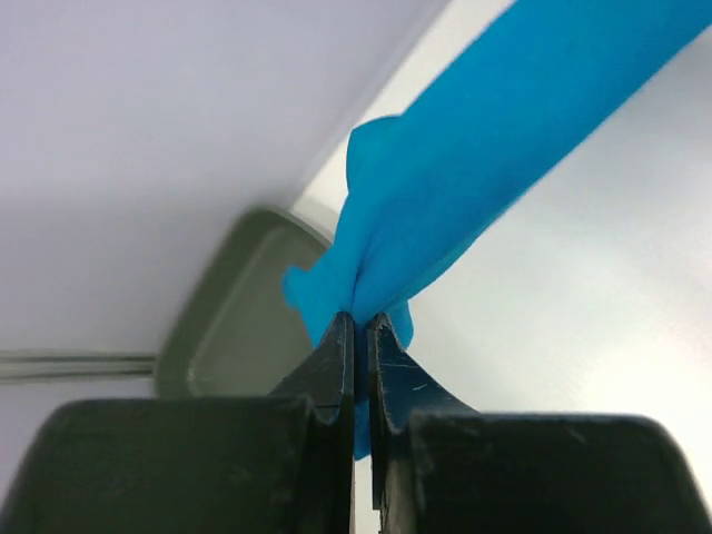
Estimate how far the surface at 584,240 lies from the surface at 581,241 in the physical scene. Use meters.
I'd say 0.003 meters.
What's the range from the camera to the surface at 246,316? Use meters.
It's about 0.675 meters away.
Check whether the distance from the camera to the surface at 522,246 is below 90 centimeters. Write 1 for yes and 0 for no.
1
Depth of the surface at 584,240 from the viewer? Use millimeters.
About 466 millimeters from the camera.
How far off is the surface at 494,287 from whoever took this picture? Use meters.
Roughly 0.503 meters from the viewpoint.
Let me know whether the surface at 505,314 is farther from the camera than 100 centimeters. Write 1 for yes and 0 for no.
0
